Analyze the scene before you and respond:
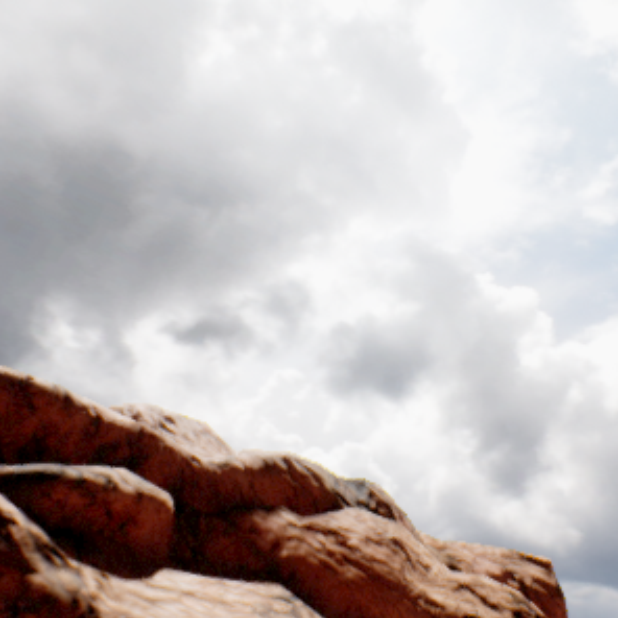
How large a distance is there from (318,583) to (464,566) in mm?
12902

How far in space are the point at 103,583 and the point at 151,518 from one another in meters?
4.38

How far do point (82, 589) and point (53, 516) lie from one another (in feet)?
13.1

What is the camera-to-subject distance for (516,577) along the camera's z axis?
40.8 m

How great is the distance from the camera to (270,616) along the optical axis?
23.6 m

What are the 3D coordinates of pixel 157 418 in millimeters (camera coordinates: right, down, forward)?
(-8344, 6150, 40843)

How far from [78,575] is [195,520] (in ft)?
26.6

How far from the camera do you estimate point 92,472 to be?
84.5ft

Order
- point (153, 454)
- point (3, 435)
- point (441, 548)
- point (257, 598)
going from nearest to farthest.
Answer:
point (257, 598) → point (3, 435) → point (153, 454) → point (441, 548)

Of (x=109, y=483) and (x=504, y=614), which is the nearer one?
(x=109, y=483)

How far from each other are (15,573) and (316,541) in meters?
13.4

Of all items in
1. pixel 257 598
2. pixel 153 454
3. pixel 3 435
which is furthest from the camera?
pixel 153 454

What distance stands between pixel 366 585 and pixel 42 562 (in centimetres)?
1384

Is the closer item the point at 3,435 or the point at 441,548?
the point at 3,435

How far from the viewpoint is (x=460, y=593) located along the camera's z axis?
32029 millimetres

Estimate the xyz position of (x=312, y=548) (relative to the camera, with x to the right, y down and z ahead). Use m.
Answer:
(0.41, 10.10, 30.04)

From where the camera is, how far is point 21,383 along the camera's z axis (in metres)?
29.0

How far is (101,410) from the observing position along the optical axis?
30529 millimetres

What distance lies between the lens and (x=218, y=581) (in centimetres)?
2655

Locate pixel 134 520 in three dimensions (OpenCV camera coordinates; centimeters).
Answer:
(-602, 751, 2606)

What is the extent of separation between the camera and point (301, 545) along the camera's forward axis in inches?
1176

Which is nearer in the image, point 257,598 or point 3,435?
point 257,598

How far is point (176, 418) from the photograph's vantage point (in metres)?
42.3
